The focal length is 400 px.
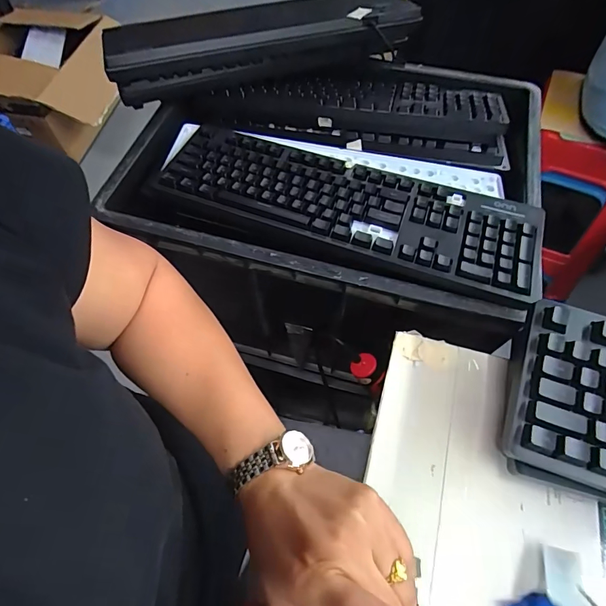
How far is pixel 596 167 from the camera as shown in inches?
36.08

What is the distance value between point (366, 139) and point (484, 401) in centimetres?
39.2

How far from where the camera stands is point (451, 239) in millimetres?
447

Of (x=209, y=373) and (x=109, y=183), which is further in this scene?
(x=109, y=183)

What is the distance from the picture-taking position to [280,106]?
0.59 meters

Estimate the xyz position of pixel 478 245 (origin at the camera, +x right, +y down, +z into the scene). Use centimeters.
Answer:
(19.1, -6.3, 43.9)

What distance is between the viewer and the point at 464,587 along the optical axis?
331mm

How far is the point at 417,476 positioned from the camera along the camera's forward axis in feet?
1.24

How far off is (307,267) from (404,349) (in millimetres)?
139

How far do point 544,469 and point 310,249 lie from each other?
0.30 metres

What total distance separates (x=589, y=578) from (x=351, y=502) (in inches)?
9.92

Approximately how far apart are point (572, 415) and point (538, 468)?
0.164ft

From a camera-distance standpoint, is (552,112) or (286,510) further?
(552,112)

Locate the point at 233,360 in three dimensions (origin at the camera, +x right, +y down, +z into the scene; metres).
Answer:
(-0.056, 0.047, 0.326)

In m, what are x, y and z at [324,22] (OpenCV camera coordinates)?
(0.030, -0.382, 0.548)

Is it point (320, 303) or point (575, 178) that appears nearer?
point (320, 303)

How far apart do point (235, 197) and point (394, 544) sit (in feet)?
1.23

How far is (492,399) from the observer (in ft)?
1.36

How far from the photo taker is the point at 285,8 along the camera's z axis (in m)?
0.62

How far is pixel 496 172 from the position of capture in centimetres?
55.5

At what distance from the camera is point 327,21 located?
0.55 metres

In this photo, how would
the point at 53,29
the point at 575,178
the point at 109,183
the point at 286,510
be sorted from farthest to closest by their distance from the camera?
the point at 53,29 > the point at 575,178 > the point at 109,183 > the point at 286,510

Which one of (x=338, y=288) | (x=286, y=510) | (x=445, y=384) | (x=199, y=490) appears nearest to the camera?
(x=286, y=510)
